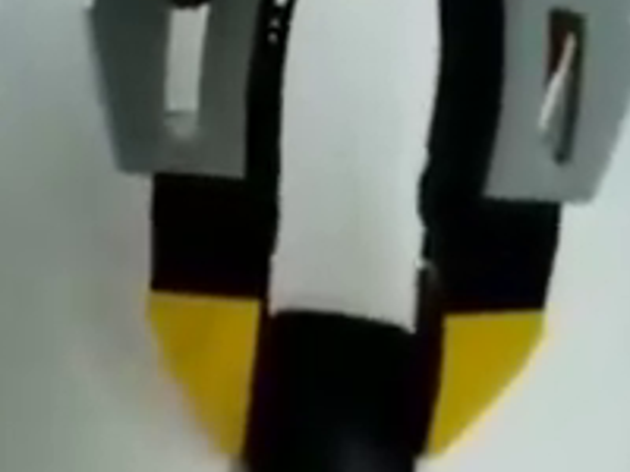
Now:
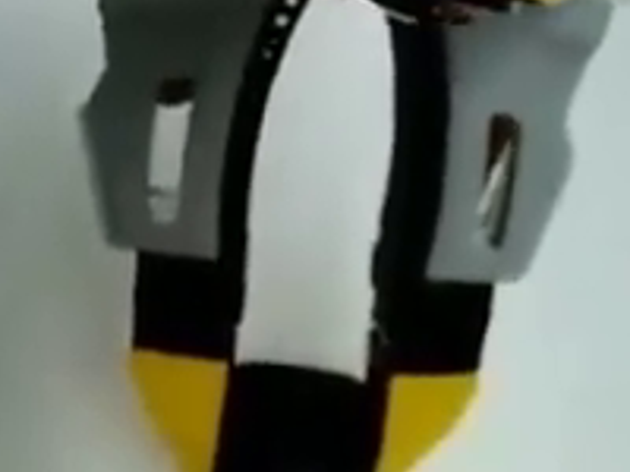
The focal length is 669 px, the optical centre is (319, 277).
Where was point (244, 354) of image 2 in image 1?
[279, 301]
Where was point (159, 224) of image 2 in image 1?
[177, 143]
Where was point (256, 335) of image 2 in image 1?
[292, 280]
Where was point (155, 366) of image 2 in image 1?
[177, 310]
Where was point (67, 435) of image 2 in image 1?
[88, 404]
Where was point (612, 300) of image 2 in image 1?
out of view
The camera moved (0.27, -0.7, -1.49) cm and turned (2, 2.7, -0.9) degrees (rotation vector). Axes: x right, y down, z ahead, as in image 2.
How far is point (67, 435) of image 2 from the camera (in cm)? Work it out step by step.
In image 1: (88, 404)
Lens distortion: too large to triangulate
Depth by eye ≈ 17.0 cm
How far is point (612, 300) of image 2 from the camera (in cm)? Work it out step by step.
In image 1: out of view, so can't triangulate
Depth by eye ≈ 22.9 cm
